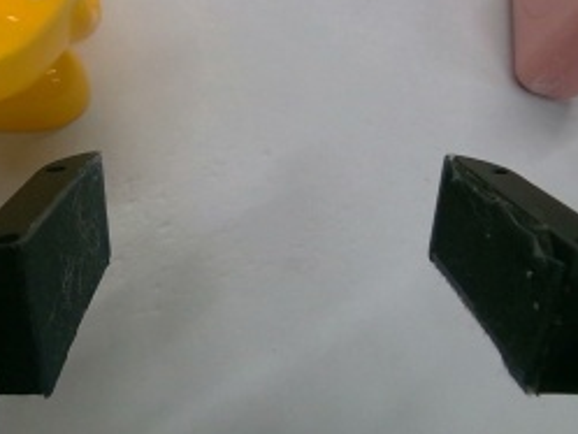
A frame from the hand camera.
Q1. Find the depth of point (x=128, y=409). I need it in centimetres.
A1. About 12.3 centimeters from the camera.

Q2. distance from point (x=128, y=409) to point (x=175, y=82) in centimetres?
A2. 10.3 centimeters or so.

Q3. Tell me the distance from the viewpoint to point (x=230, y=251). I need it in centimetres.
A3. The camera is 14.7 centimeters from point (x=230, y=251).

